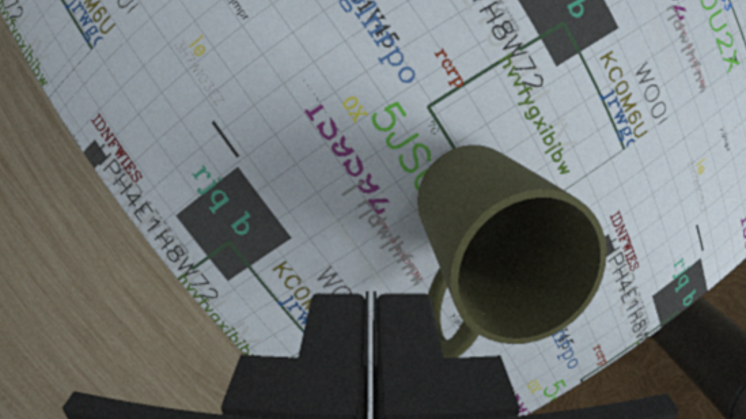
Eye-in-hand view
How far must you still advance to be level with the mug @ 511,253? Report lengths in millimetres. 127 millimetres.
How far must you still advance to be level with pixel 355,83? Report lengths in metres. 0.160 metres.
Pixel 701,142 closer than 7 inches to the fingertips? Nope.
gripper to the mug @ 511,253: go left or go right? Right.
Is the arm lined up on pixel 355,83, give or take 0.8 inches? Nope.
